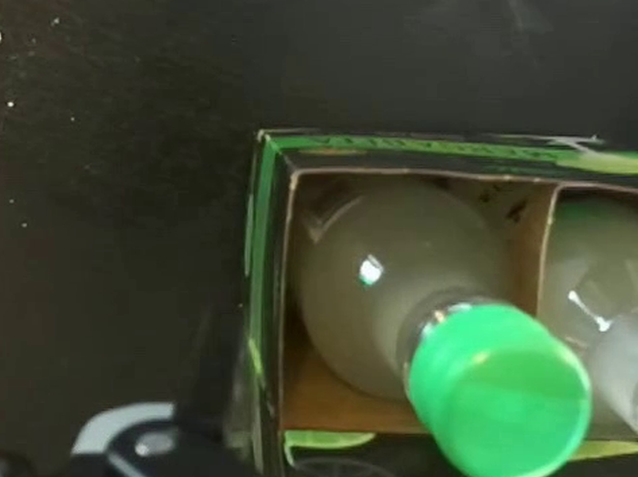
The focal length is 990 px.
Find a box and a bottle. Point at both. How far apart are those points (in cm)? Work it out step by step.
Box: pixel (325, 434), depth ~ 20.4 cm
Bottle: pixel (421, 340), depth ~ 18.0 cm
Offset across the image ~ 2.9 cm
Depth offset = 20.4 - 18.0 = 2.4 cm
Total distance = sqrt(offset across the image**2 + depth offset**2) = sqrt(2.9**2 + 2.4**2) = 3.8 cm
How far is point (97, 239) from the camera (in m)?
0.305
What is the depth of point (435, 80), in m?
0.314
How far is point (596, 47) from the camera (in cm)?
32.1
